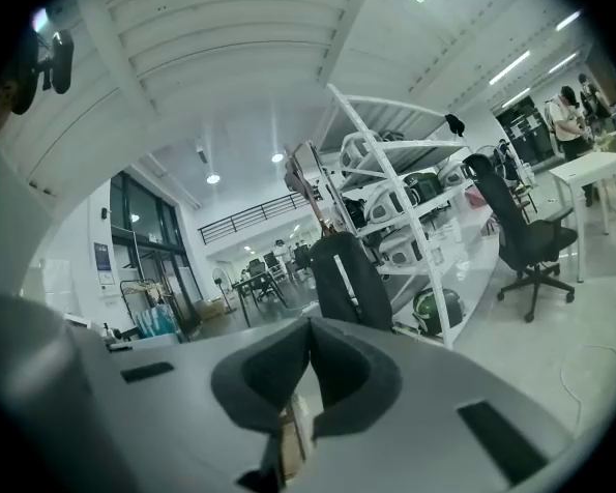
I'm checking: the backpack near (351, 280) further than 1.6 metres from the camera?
nope

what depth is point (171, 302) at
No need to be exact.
3.1 metres

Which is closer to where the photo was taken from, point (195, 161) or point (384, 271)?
point (384, 271)

